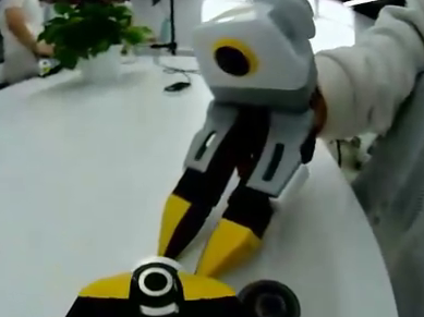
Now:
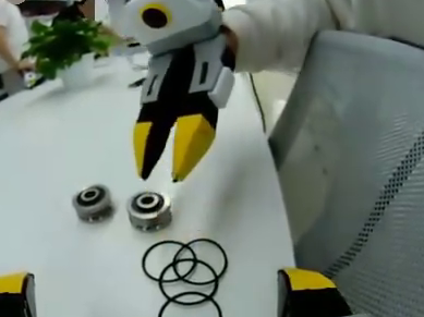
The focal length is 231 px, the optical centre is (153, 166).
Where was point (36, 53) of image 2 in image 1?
[54, 39]
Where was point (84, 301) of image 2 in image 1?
out of view
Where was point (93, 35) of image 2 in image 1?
[126, 23]
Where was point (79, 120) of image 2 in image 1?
[106, 125]
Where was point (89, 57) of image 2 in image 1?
[117, 49]
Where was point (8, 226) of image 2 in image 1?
[1, 304]
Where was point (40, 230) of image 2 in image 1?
out of view
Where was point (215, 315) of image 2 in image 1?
out of view
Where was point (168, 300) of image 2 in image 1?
out of view
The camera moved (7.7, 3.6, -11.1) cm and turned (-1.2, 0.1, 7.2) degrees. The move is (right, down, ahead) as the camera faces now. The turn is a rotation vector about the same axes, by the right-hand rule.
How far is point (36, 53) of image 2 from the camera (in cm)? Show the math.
Same point in image 1: (54, 39)
Lens distortion: too large to triangulate
Depth by eye ≈ 67.6 cm
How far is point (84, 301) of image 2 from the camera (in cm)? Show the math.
Same point in image 1: out of view, so can't triangulate
Depth by eye ≈ 15.1 cm
